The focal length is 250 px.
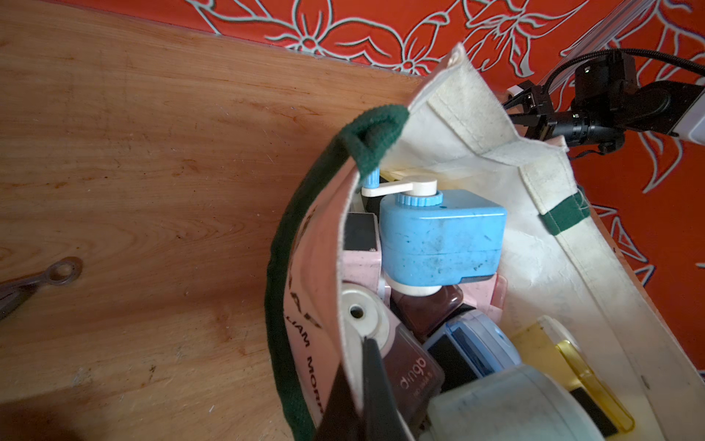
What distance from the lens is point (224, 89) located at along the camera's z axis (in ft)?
1.21

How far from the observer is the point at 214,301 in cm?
24.9

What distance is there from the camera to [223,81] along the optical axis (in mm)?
374

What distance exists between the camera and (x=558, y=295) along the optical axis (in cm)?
25.1

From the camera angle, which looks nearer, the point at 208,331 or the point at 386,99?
the point at 208,331

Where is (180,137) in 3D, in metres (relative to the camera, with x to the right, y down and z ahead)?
(-0.221, -0.090, 0.312)

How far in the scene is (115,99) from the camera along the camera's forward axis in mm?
304

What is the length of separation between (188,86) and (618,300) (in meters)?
0.55

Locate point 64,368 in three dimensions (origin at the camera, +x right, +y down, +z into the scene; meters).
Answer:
(-0.232, 0.115, 0.196)

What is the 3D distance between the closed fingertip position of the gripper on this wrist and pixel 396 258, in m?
0.09

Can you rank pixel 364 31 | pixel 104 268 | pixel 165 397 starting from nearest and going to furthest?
pixel 165 397 < pixel 104 268 < pixel 364 31

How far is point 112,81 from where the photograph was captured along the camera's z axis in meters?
0.31

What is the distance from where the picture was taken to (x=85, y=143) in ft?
0.89

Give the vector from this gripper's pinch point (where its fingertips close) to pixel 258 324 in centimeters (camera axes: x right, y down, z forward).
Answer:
(-10.0, 5.6, 15.8)

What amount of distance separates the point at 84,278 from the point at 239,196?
0.15 m

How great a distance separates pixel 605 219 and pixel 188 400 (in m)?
0.90

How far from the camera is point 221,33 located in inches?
16.53

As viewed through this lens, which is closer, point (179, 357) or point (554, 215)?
point (179, 357)

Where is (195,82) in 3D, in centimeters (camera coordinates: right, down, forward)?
(-23.1, -17.7, 35.5)

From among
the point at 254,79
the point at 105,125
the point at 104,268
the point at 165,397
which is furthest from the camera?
the point at 254,79

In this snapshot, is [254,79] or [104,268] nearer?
[104,268]

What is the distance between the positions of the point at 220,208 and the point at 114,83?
0.692 ft

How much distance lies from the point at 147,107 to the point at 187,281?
22.3cm

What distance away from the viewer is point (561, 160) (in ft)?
0.75

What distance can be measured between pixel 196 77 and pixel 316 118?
7.05 inches

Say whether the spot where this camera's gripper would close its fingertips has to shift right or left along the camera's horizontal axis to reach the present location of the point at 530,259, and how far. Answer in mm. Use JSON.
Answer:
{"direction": "right", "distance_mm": 180}

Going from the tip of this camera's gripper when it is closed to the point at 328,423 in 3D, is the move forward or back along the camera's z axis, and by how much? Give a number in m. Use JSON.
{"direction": "back", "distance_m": 0.033}
